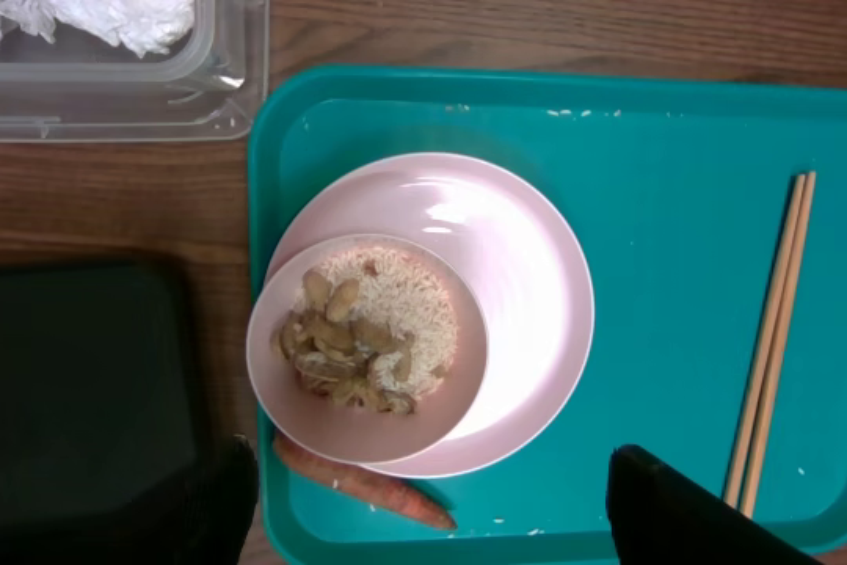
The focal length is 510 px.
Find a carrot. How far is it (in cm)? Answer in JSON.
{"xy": [378, 488], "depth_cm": 29.7}
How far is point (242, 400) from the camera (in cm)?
30.4
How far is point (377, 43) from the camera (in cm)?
27.7
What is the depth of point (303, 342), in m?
0.271
